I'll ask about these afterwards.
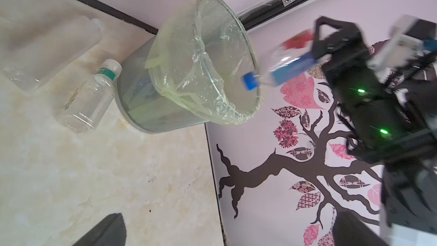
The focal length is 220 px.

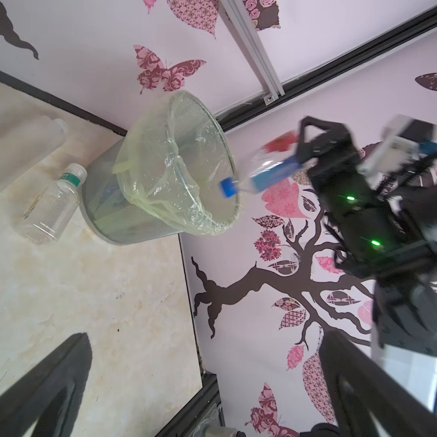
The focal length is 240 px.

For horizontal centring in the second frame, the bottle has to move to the right.
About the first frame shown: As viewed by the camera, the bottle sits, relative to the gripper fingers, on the left.
